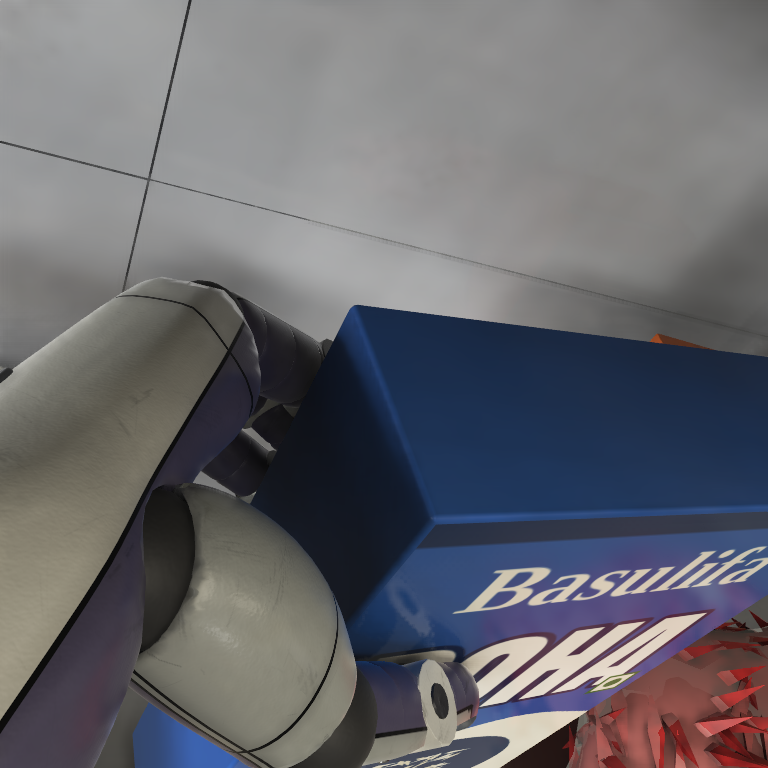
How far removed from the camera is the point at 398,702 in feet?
0.441

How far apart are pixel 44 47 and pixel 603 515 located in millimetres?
307

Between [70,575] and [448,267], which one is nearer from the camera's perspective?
[70,575]

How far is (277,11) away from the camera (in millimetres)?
319

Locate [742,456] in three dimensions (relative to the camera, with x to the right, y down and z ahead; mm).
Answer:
(79, 16, 161)

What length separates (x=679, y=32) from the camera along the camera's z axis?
0.362m

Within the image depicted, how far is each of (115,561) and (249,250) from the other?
0.339 meters

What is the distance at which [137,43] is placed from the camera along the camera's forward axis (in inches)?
12.49

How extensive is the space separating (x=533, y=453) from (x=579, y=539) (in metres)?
0.019

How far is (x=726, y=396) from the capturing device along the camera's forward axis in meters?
0.177

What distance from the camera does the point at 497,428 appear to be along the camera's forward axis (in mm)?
133

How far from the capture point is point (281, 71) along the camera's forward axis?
338 millimetres

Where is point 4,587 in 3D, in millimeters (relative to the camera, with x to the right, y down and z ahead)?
(-38, 20, 72)

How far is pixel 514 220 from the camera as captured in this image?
16.77 inches

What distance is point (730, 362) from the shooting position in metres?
0.191

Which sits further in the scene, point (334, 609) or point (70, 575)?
point (334, 609)

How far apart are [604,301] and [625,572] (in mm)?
360

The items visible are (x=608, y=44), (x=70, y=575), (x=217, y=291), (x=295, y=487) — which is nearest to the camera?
(x=70, y=575)

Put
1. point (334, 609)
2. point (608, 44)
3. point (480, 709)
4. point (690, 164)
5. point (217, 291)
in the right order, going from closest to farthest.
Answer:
point (334, 609) → point (217, 291) → point (480, 709) → point (608, 44) → point (690, 164)

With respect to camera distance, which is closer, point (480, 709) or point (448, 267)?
point (480, 709)

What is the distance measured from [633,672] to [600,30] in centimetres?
29.0

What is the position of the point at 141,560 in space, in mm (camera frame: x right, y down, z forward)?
(-29, 21, 88)

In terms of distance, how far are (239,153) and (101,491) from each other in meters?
0.307
